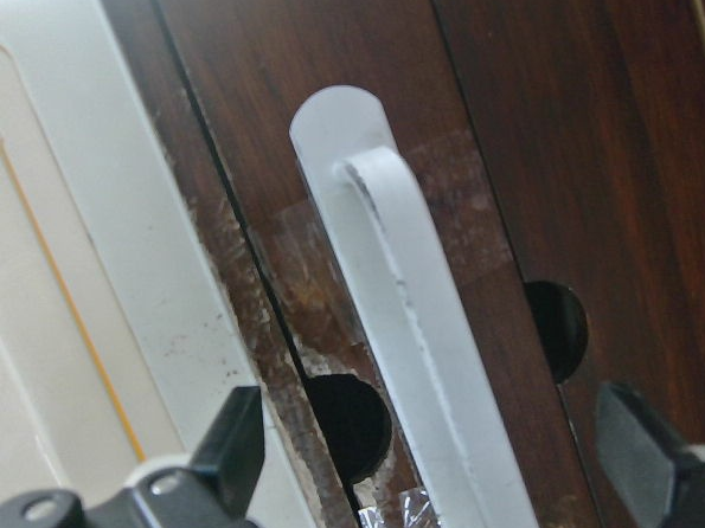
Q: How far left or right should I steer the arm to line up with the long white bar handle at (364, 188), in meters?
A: 0.018 m to the left.
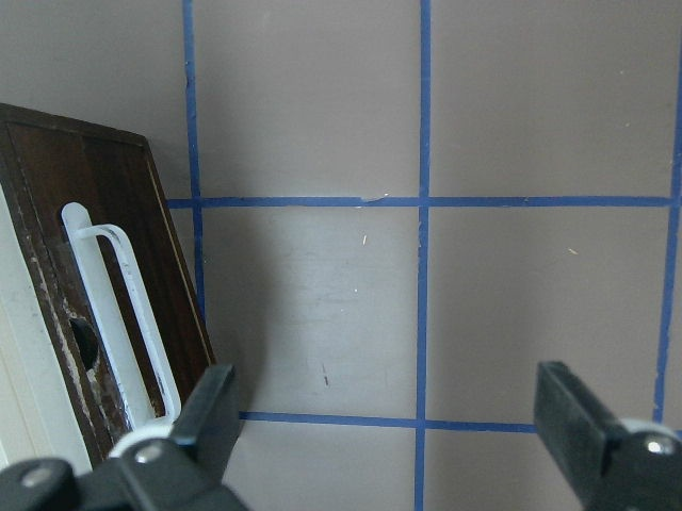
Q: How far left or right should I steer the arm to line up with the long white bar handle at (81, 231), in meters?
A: 0.214 m to the left.
